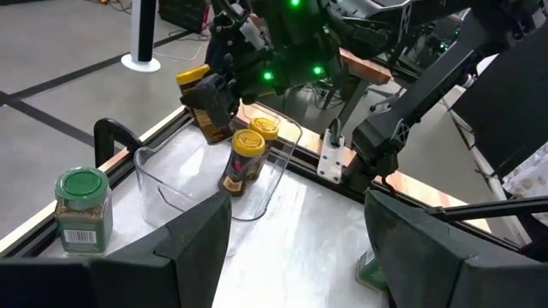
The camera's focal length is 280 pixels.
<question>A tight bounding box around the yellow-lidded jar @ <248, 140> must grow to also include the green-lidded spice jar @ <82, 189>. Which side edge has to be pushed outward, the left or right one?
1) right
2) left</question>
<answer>2)</answer>
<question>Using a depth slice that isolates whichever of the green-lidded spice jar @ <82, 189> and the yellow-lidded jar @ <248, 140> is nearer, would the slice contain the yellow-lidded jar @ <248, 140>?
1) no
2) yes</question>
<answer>1)</answer>
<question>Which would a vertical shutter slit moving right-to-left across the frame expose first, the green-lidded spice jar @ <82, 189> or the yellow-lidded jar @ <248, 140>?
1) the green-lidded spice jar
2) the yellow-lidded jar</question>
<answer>2)</answer>
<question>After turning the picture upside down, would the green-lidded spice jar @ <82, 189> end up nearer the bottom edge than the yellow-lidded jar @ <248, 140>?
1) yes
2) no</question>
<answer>2)</answer>
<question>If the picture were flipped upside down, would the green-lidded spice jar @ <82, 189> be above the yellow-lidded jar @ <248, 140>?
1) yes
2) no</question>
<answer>1)</answer>
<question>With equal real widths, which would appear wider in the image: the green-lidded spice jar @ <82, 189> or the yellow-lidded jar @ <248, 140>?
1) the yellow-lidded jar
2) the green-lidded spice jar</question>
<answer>2)</answer>
